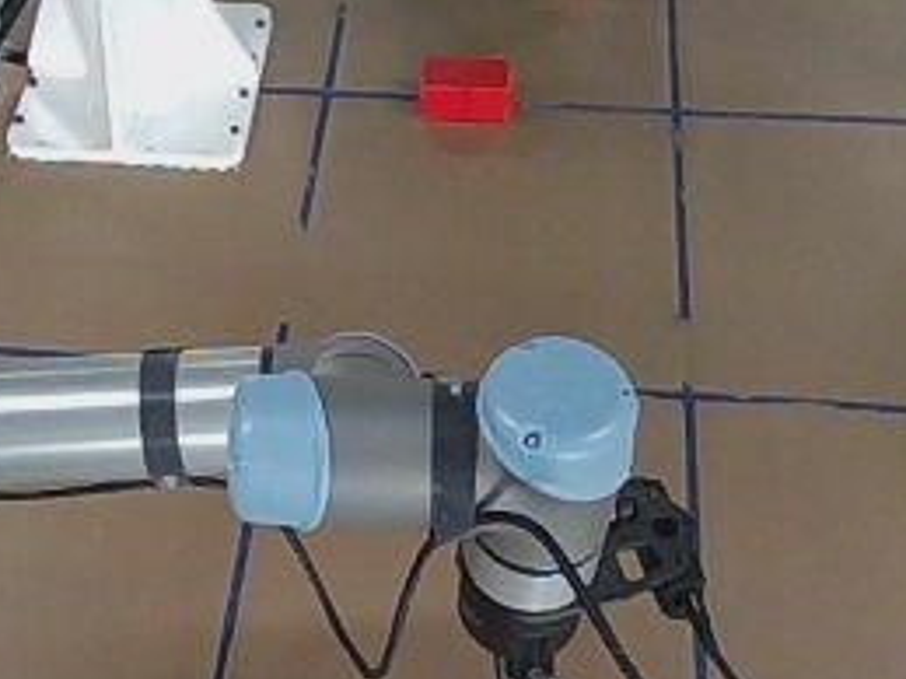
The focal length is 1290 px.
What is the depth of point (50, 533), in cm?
115.2
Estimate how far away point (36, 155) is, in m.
1.417
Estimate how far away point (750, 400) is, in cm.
123.3
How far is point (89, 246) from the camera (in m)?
1.349
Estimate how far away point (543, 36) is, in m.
1.540
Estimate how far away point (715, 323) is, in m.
1.290
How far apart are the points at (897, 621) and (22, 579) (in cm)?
75.3
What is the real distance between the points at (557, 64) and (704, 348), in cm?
43.9
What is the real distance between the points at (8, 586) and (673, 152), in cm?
83.1
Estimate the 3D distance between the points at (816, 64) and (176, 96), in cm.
73.9
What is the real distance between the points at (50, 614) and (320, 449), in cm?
59.7
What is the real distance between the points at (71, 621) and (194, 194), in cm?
50.8
